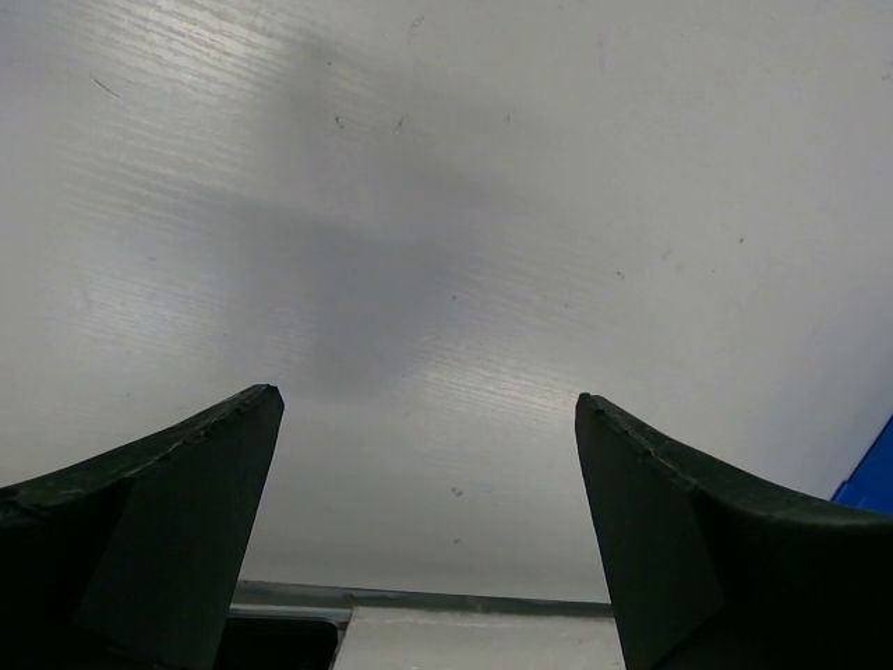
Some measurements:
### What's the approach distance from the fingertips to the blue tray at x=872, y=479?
~10.1 centimeters.

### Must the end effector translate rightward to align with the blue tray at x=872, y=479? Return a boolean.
True

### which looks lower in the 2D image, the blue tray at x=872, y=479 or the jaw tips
The blue tray at x=872, y=479.

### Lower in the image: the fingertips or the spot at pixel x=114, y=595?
The spot at pixel x=114, y=595.

